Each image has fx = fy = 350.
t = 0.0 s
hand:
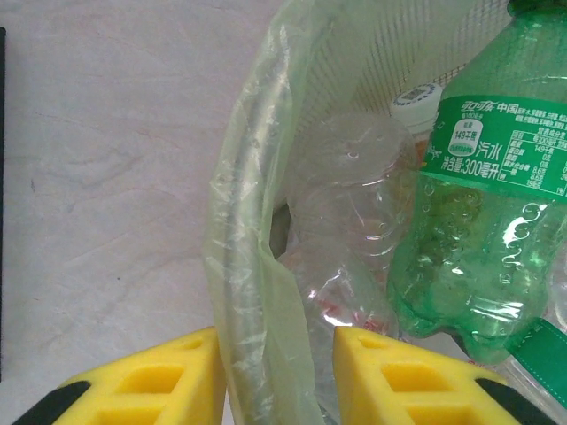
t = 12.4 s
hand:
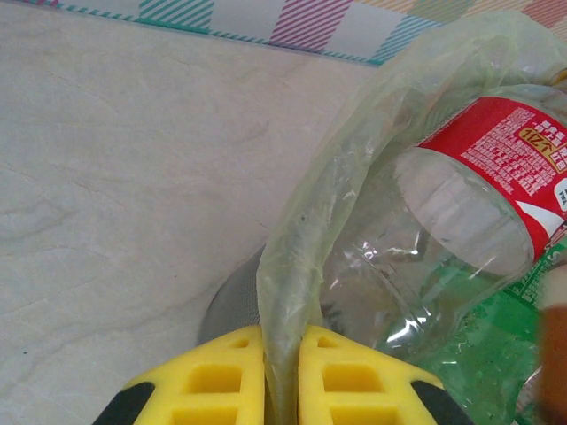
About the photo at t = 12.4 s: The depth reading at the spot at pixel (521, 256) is 111 mm.
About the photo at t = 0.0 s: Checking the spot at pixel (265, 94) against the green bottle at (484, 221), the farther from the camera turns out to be the green bottle at (484, 221).
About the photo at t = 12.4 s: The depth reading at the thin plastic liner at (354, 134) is 98 mm.
